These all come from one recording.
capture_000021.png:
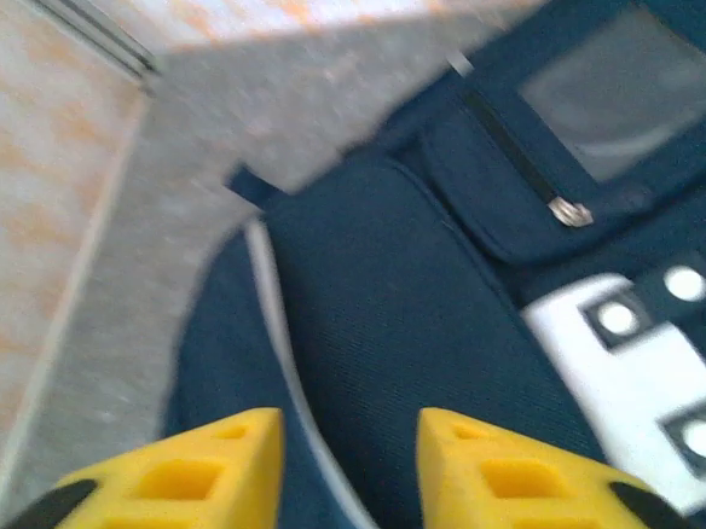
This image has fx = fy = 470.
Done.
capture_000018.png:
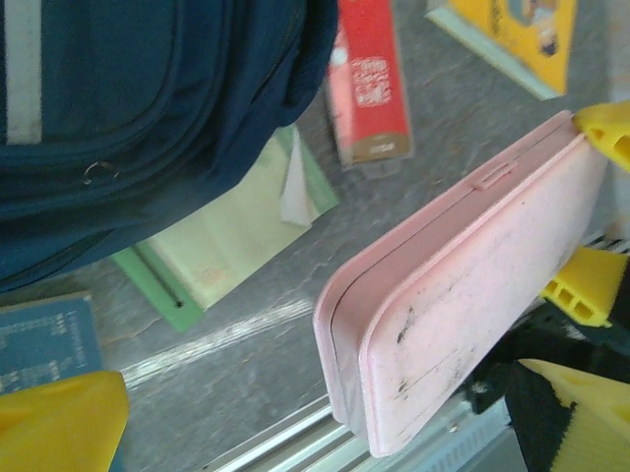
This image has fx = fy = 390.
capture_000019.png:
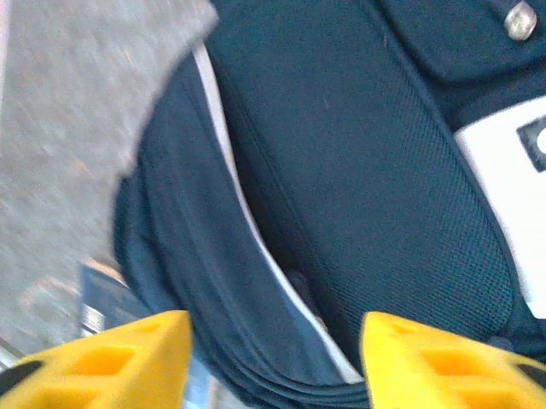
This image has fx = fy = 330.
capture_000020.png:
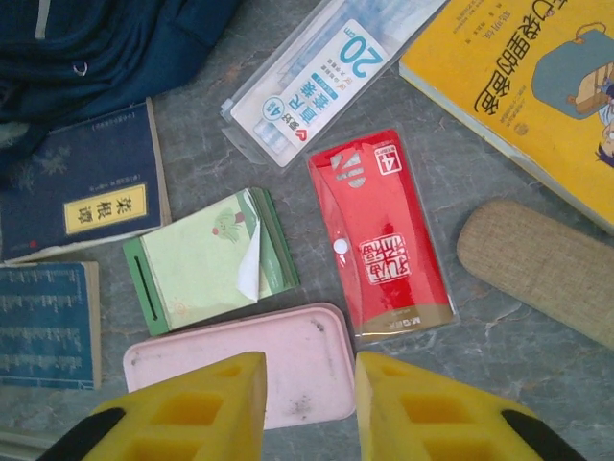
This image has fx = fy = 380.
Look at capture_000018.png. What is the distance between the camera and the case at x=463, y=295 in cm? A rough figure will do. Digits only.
14
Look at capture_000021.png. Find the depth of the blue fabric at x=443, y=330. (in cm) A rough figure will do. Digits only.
25
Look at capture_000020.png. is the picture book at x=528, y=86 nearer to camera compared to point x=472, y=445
no
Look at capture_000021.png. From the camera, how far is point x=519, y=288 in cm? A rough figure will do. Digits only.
25
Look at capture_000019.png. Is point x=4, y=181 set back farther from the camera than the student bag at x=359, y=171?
yes
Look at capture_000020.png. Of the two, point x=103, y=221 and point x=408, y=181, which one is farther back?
point x=103, y=221
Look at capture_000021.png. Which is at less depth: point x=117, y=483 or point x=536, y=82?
point x=117, y=483
